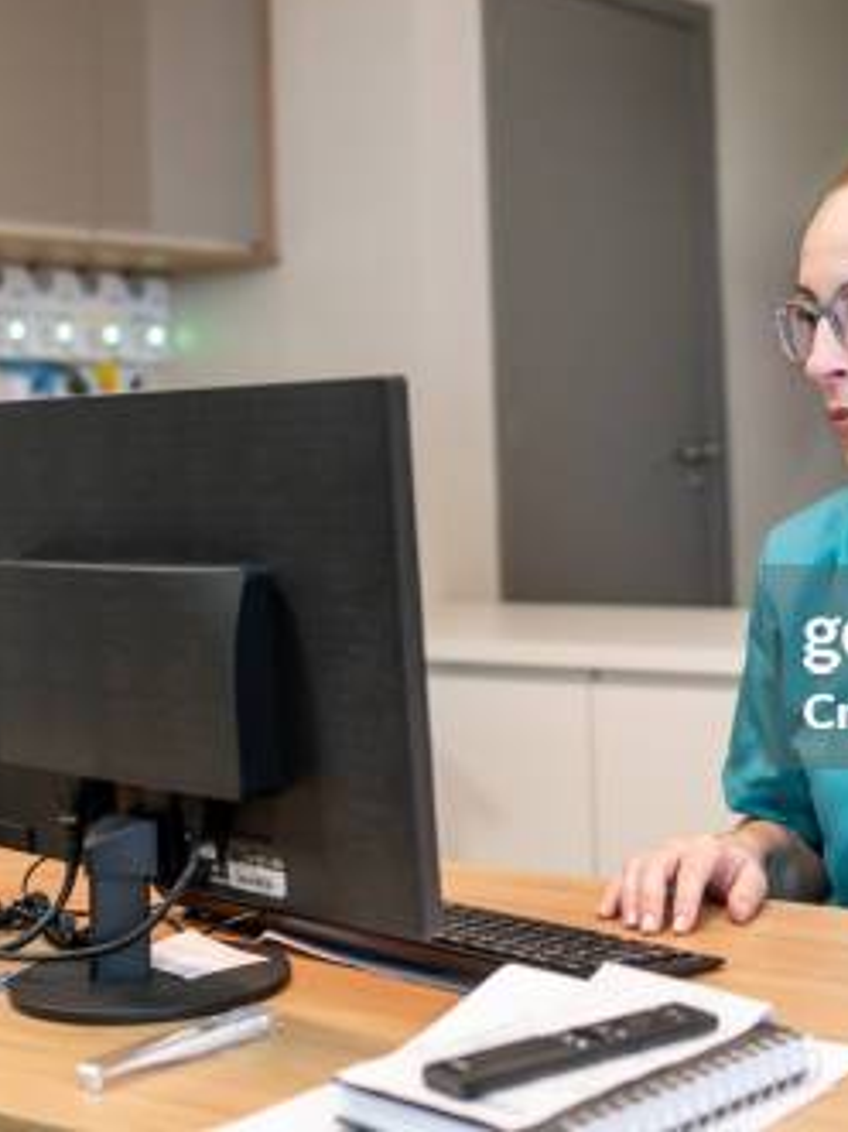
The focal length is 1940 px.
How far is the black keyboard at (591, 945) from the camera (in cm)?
132.3
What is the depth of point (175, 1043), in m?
1.15
